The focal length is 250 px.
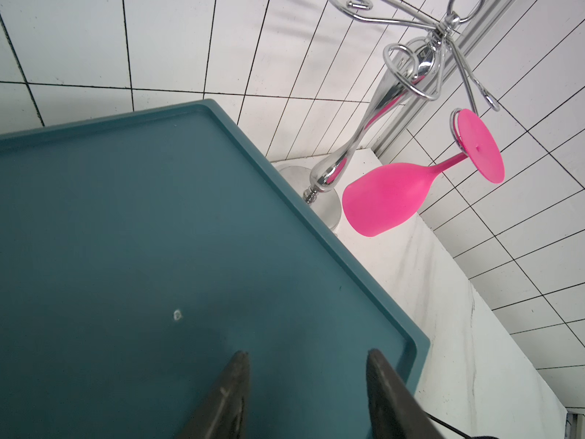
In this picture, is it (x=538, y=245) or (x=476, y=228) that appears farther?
(x=476, y=228)

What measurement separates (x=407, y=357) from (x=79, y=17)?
333 millimetres

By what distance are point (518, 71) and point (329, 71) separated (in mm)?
362

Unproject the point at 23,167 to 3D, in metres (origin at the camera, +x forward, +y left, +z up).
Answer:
(0.109, 0.114, 0.021)

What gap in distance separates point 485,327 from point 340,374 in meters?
0.56

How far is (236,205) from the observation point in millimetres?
141

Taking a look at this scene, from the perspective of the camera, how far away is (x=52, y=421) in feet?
0.26

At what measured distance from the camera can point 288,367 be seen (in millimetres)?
110

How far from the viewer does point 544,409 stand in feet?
1.51

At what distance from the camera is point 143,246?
11.4 cm

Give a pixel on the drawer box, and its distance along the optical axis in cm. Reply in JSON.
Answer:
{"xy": [129, 228], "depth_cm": 11.5}

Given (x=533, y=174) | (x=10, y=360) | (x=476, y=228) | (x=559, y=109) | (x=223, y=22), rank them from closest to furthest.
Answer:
(x=10, y=360)
(x=223, y=22)
(x=559, y=109)
(x=533, y=174)
(x=476, y=228)

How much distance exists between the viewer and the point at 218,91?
32.1cm

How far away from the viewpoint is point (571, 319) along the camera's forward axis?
46.1cm

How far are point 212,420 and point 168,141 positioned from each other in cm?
13.1

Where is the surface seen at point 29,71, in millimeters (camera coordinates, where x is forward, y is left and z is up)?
(217, 221, 117)

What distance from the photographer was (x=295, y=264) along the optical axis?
0.14m

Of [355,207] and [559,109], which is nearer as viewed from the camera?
[355,207]
